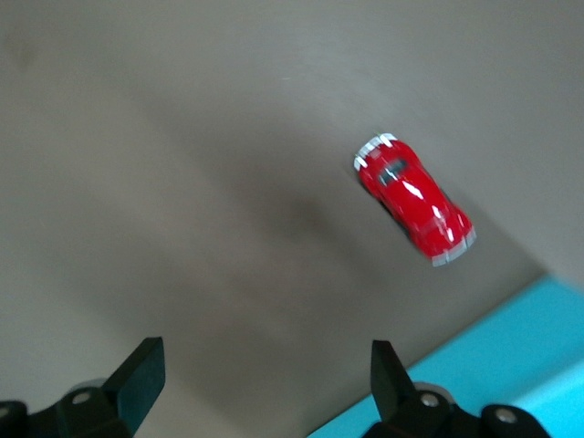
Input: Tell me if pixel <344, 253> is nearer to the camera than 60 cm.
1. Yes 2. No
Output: 1. Yes
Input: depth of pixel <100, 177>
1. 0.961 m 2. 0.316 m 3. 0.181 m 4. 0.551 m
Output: 2. 0.316 m
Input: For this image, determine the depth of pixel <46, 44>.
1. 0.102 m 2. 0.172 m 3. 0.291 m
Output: 3. 0.291 m
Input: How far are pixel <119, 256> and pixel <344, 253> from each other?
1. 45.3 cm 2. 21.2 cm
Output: 2. 21.2 cm
